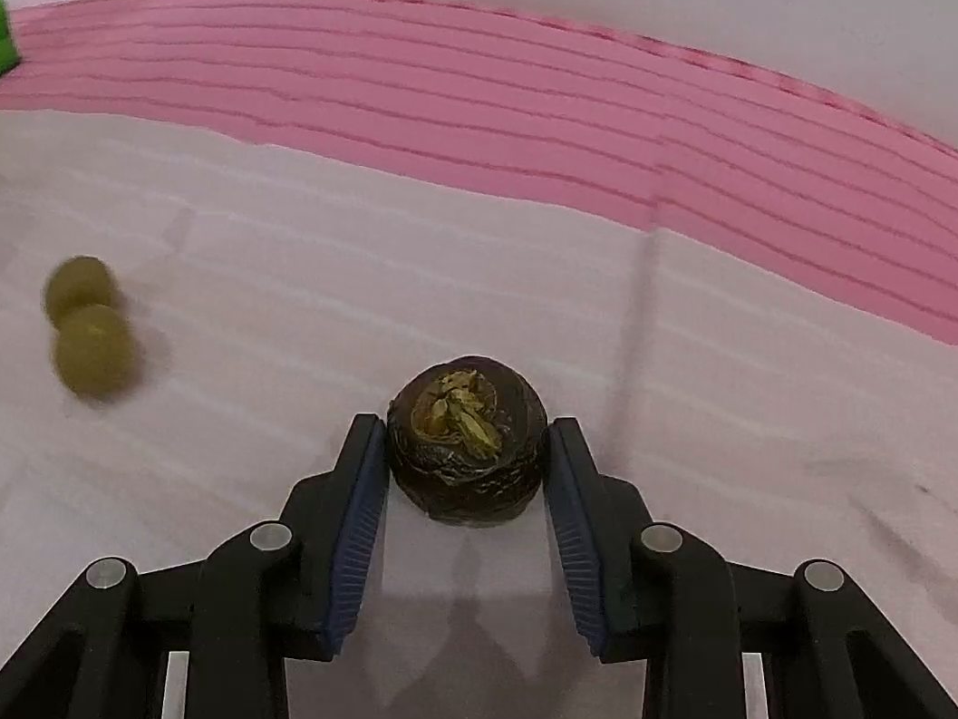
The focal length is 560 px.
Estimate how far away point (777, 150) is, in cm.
20.8
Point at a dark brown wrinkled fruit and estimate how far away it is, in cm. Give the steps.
Location: (468, 427)
Opposite edges: (387, 436), (544, 442)
Size in pixels = sqrt((544 - 387)^2 + (442 - 436)^2) = 157 px
Physical size ≈ 3.2 cm
Depth = focal length * physical size / size in pixels = 560 * 3.2 / 157 = 11.4 cm
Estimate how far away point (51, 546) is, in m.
0.103
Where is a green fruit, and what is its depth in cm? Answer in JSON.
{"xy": [95, 358], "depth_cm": 11.8}
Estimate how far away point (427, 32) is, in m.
0.257
